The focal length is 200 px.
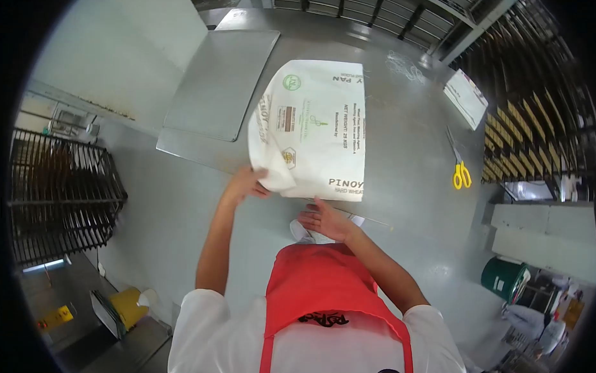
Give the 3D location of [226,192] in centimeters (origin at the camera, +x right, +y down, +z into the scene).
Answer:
(-16.2, 1.2, 42.4)

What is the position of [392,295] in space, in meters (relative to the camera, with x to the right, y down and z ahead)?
(0.219, 0.252, 0.369)

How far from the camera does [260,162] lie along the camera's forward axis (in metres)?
0.497

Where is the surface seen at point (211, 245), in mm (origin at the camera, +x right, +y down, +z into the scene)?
(-190, 125, 386)

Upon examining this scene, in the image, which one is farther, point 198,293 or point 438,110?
point 438,110

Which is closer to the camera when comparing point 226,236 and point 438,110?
point 226,236

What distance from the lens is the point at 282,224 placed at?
139.4cm

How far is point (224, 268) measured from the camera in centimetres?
40.4

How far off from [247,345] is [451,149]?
763 mm

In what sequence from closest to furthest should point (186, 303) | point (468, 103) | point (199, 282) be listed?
point (186, 303)
point (199, 282)
point (468, 103)

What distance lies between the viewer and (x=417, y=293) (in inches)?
13.64

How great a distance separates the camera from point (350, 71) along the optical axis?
0.548 metres

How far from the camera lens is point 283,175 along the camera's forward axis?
490 mm

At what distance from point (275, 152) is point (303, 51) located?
0.392 meters

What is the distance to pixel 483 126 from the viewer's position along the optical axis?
1.712 feet

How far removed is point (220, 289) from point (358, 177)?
0.461 m

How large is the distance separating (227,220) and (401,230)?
52.9 centimetres

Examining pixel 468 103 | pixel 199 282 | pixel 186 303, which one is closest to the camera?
pixel 186 303

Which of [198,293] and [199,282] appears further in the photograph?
[199,282]

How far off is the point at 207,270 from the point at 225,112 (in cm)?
46.0

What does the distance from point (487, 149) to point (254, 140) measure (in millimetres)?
1498

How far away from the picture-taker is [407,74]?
0.540 meters

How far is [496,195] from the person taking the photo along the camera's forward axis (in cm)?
117.5
